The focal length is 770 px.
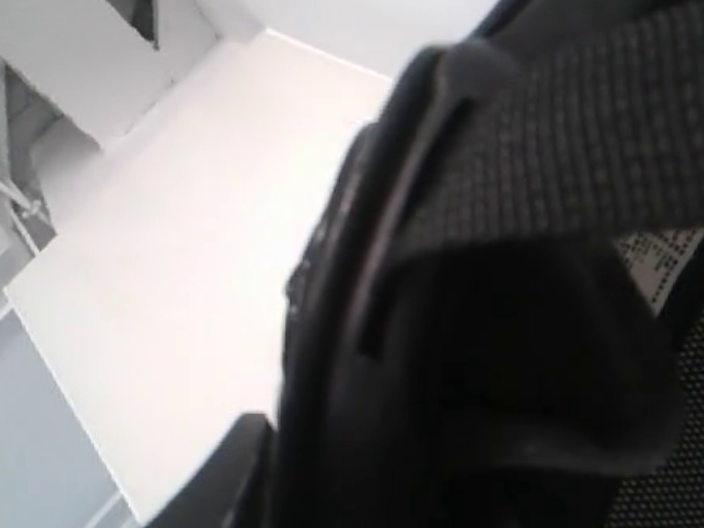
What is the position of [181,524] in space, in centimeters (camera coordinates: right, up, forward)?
(-1.8, -2.8, 8.5)

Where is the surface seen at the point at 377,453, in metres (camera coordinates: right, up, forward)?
(0.003, -0.020, 0.083)

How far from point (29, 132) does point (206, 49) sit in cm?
66.8

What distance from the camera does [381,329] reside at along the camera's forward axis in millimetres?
83

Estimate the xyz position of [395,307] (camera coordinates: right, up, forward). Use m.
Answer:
(0.005, -0.005, 0.084)

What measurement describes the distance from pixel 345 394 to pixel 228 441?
29mm

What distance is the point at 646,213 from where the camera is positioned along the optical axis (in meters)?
0.07

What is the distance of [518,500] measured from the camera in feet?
0.29

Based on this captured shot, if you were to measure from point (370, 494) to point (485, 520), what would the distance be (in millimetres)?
15

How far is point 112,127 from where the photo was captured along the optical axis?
2.04m

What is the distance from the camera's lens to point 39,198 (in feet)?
6.79

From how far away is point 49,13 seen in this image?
72.14 inches

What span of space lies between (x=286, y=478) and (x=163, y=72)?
2.12m

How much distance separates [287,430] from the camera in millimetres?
85

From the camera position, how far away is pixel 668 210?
0.07m

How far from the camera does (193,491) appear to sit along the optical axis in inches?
3.61
